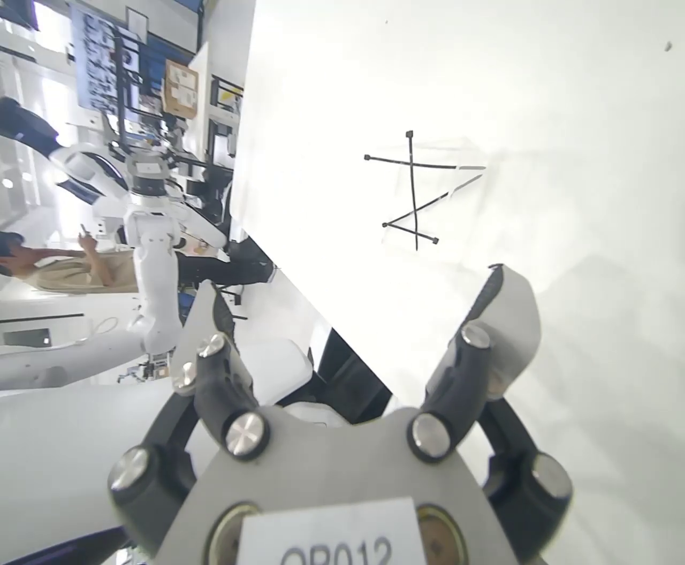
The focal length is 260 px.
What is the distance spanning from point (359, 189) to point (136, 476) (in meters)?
0.288

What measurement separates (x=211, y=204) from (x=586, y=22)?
3.295m

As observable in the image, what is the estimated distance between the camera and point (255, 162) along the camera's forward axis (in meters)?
0.585

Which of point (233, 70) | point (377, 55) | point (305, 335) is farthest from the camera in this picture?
point (233, 70)

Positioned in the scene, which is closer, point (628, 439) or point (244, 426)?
point (244, 426)

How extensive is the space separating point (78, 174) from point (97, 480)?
163.5cm

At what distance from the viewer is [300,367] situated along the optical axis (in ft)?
1.820

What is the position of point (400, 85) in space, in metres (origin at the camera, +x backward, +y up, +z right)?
(-0.248, 0.190, 0.056)

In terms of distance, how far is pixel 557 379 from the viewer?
15.0cm

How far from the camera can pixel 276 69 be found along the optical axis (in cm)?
49.0

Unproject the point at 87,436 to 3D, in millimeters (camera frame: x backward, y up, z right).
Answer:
(-330, -234, -365)

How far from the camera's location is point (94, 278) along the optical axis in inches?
55.52

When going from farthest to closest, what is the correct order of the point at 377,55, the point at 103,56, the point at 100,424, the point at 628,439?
the point at 103,56 → the point at 100,424 → the point at 377,55 → the point at 628,439

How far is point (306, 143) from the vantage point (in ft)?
1.299

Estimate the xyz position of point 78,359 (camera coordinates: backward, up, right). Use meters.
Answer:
(-0.529, -0.200, -0.601)

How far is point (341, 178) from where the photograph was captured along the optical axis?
32.2 cm

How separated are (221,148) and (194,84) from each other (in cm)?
165.1

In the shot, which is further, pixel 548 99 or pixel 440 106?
pixel 440 106

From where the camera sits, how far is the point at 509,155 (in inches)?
6.77

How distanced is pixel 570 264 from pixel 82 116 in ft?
21.423

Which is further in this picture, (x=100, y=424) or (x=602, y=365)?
(x=100, y=424)

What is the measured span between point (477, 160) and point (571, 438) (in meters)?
0.195

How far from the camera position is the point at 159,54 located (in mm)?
3804
